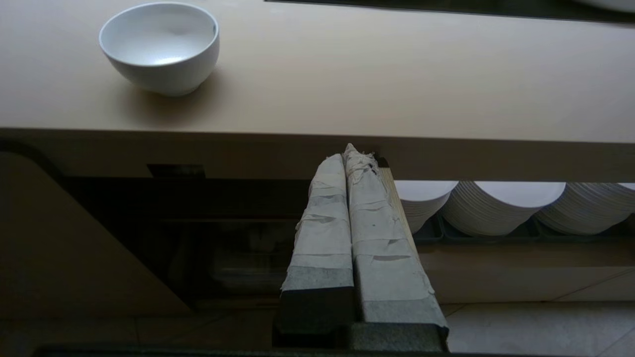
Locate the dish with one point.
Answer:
[160, 46]

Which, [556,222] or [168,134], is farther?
[556,222]

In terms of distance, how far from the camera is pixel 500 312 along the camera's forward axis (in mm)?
1200

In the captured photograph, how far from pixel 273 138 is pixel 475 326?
1.196m

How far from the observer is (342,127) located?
0.341m

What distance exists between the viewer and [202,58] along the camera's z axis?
311 mm

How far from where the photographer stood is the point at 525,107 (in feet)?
1.290

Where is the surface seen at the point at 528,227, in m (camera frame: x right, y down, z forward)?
(0.561, 0.124, 0.849)

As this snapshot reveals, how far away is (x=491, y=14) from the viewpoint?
1.685 ft

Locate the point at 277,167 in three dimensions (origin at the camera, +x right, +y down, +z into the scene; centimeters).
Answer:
(-4.9, -1.6, 37.3)

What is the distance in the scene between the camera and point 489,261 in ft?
2.759

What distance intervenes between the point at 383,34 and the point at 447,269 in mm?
638

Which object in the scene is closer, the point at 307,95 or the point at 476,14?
the point at 307,95

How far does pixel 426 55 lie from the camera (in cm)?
42.5

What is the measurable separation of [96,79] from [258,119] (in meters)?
0.181

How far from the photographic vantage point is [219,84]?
1.171 ft

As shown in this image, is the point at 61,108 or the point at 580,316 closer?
the point at 61,108

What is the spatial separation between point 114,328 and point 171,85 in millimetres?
1058
